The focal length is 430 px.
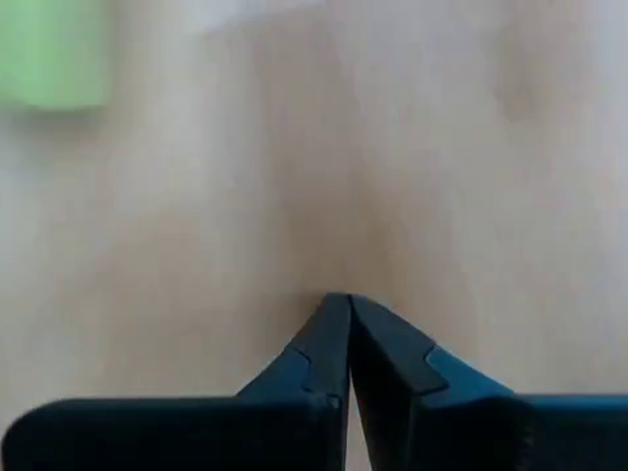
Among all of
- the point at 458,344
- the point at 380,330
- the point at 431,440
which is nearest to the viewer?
the point at 431,440

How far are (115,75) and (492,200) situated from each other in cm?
9.9

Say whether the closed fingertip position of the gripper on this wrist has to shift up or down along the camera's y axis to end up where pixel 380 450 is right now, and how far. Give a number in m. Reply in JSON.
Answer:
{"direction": "down", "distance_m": 0.020}

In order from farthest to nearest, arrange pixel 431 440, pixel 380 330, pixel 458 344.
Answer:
1. pixel 458 344
2. pixel 380 330
3. pixel 431 440

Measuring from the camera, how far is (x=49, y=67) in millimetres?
108

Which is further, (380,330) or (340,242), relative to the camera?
(340,242)

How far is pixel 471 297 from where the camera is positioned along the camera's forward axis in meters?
0.104

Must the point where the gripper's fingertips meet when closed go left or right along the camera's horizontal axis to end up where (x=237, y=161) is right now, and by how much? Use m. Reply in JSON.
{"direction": "left", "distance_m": 0.029}

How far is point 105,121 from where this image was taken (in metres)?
0.108

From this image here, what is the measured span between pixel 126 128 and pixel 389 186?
0.068m

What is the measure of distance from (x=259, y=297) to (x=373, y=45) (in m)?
0.068

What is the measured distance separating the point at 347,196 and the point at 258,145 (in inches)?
1.00

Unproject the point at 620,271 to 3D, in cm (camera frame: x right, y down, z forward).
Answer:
(7.3, 0.9, 10.1)

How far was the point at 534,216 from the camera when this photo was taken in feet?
0.333

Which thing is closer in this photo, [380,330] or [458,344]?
[380,330]

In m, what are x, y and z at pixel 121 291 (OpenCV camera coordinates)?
(-0.050, 0.014, 0.110)

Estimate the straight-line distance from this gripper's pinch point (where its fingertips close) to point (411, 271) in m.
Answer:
0.018

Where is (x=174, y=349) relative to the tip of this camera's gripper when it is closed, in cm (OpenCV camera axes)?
(-4.7, 1.1, 0.1)

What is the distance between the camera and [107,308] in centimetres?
11.1

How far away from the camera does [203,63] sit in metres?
0.105

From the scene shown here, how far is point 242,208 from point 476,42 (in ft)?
0.226

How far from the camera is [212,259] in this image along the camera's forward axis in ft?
0.354

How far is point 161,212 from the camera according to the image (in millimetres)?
108

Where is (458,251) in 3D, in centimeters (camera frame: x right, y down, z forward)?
(3.5, 0.4, 10.3)

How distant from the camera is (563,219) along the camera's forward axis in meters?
0.101

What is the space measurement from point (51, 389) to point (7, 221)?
0.046 m

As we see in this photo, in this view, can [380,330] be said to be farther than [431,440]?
Yes
